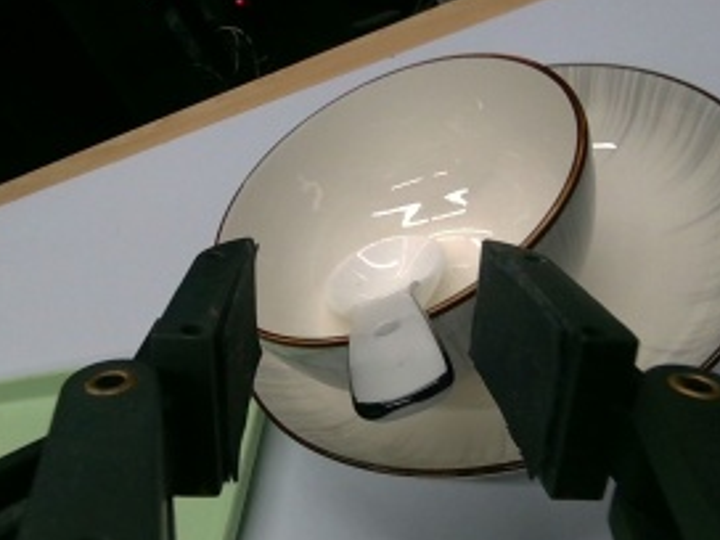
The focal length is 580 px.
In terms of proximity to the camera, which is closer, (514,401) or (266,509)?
(514,401)

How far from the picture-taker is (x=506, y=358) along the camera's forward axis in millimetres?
94

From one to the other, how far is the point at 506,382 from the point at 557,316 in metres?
0.019

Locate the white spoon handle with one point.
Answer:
(398, 350)

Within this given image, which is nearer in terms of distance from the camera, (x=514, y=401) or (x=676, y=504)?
(x=676, y=504)

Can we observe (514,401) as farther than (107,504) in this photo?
Yes

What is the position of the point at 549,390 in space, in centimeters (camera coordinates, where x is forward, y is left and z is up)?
(7.9, -2.5, -1.6)

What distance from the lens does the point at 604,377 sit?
75 millimetres

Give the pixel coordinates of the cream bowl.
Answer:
(393, 186)

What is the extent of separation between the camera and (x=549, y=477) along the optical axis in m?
0.083

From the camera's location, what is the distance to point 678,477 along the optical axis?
0.200 ft

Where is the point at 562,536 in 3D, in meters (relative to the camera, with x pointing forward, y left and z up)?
(0.194, -0.066, -0.087)

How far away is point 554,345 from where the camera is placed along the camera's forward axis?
78 millimetres

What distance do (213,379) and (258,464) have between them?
177mm

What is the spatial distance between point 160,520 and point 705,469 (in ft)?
0.175

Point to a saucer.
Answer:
[681,213]

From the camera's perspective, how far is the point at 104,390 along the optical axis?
2.66 inches

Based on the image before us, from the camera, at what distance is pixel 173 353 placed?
0.240 ft

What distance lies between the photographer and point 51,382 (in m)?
0.282

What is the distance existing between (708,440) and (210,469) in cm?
6.0
